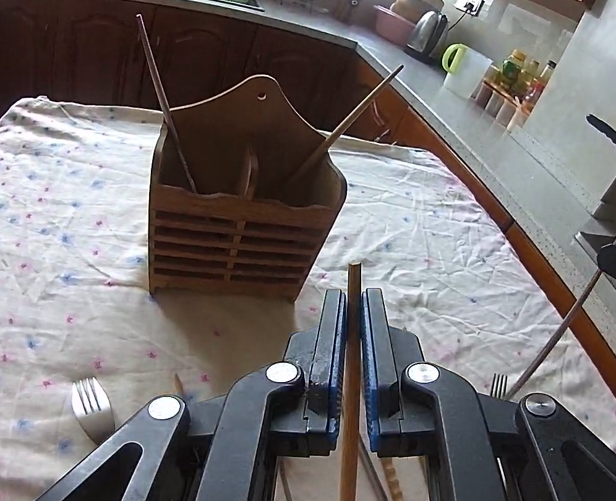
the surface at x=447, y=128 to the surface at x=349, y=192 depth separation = 240 mm.
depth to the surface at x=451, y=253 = 518 mm.
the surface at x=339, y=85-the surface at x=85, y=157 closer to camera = The surface at x=85, y=157.
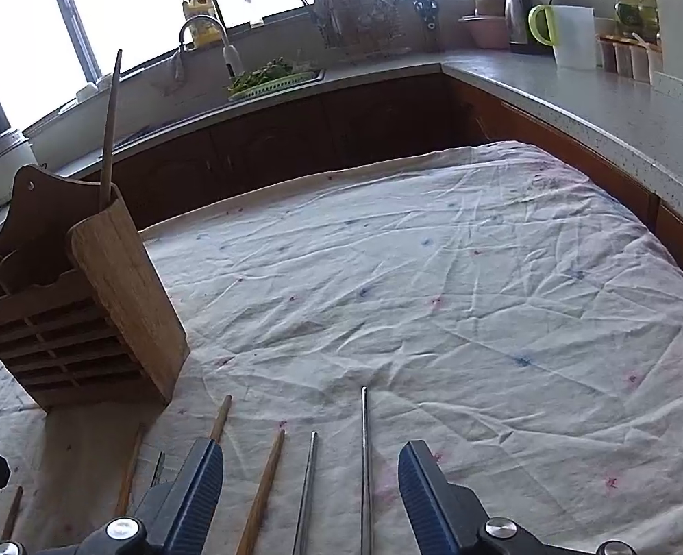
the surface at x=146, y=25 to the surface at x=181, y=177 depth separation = 334 mm.
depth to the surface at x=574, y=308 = 257 mm.
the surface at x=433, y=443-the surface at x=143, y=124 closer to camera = The surface at x=433, y=443.
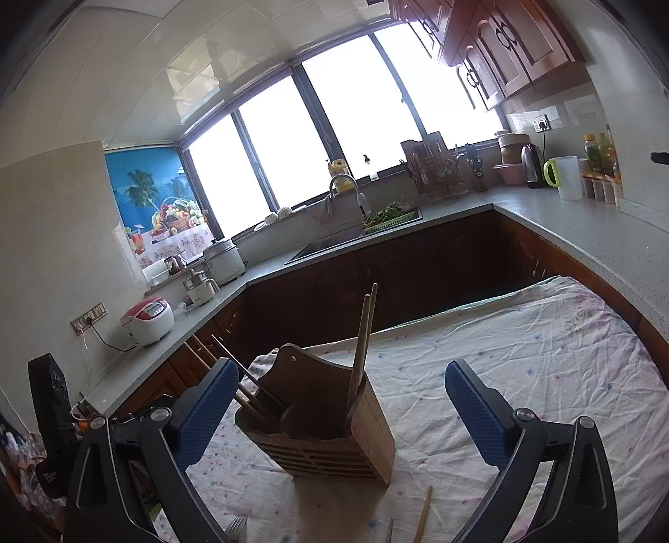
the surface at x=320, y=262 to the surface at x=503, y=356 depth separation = 996 mm.
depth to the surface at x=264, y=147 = 1878 mm.
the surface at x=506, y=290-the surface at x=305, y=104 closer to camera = The surface at x=506, y=290.
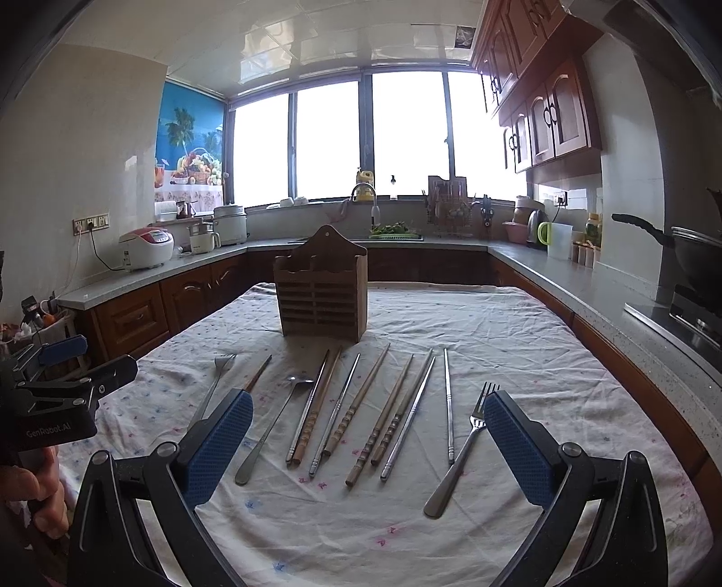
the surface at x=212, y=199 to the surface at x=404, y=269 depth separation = 582 mm.
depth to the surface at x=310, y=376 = 354 mm.
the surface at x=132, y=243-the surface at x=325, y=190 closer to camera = The surface at x=132, y=243.
